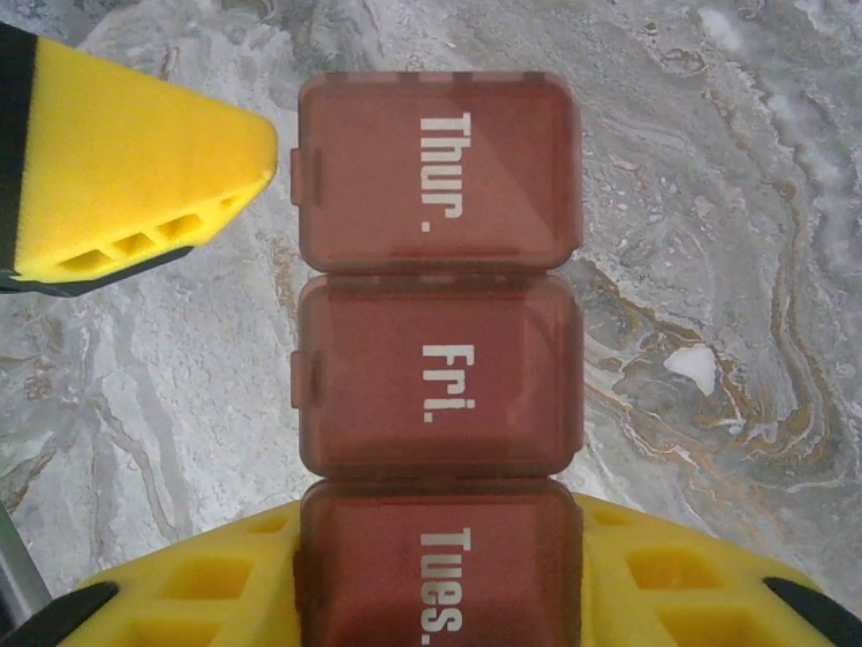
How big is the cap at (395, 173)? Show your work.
True size ~ 4.0 cm
Edge pixels: (291, 173), (579, 173)
Size in pixels = 579 - 291 = 288 px
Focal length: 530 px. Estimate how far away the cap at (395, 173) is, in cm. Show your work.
Depth = focal length * true size / size in pixels = 530 * 4.0 / 288 = 7.4 cm
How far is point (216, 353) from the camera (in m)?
0.29
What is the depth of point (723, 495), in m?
0.20
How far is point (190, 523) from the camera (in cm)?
26.4
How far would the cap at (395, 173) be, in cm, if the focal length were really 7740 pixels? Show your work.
Depth = focal length * true size / size in pixels = 7740 * 4.0 / 288 = 107.5 cm
